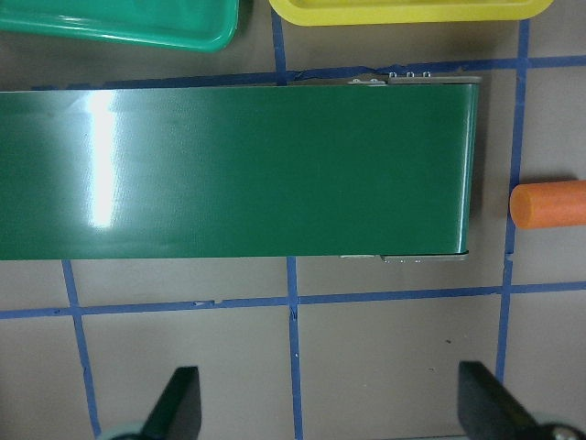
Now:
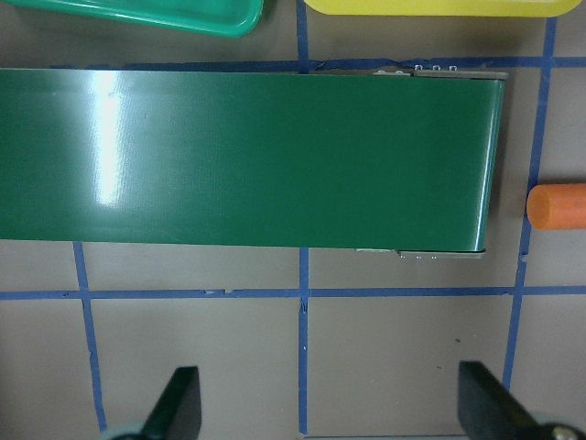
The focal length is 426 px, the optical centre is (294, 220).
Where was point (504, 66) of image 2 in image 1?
[479, 69]
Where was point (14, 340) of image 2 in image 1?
[7, 359]
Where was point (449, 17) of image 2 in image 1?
[422, 23]
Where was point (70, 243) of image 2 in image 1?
[60, 261]
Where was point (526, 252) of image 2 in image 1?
[511, 251]
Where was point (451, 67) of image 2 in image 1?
[425, 73]
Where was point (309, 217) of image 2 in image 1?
[291, 227]
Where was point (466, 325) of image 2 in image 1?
[456, 326]
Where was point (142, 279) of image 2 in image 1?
[132, 293]
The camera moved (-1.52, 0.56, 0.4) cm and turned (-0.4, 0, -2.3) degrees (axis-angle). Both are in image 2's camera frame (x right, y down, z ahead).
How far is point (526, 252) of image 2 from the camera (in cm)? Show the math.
Same point in image 1: (511, 251)
Lens distortion: small
Corrected for the turn = (511, 251) rotated by (0.4, 0, 2.3) degrees = (510, 257)
Parallax in x = 510 − 526 = -16 px
Pixels from centre = 510 − 294 = 216 px
Depth = (focal length × move right − pixels from centre × move ahead) ÷ parallax = (426 × (-1.52) − 216 × 0.4) ÷ (-16) = (-647.52 − 86.4) ÷ (-16) = -733.92 ÷ (-16) = 45.9 cm
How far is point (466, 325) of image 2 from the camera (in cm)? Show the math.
Same point in image 1: (456, 326)
Lens distortion: small
Corrected for the turn = (456, 326) rotated by (0.4, 0, 2.3) degrees = (451, 329)
Parallax in x = 451 − 466 = -15 px
Pixels from centre = 451 − 294 = 157 px
Depth = (focal length × move right − pixels from centre × move ahead) ÷ parallax = (426 × (-1.52) − 157 × 0.4) ÷ (-15) = (-647.52 − 62.8) ÷ (-15) = -710.32 ÷ (-15) = 47.4 cm
